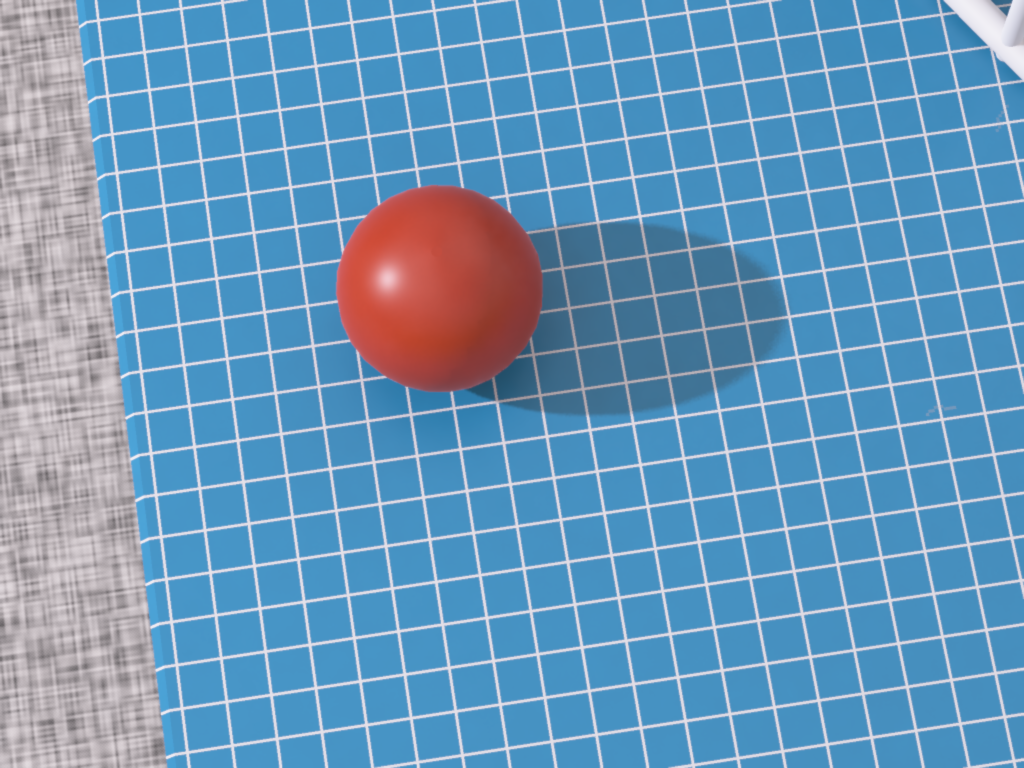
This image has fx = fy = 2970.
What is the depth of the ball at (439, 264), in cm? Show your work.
Physical size ≈ 4.2 cm
Edges: (439, 185), (439, 391)
Size in pixels = 391 - 185 = 206 px
Distance from the camera = focal length × physical size / size in pixels = 2970 × 4.2 / 206 = 60.6 cm
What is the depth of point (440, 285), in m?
0.59
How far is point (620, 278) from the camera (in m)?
0.64
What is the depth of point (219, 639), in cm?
61.4
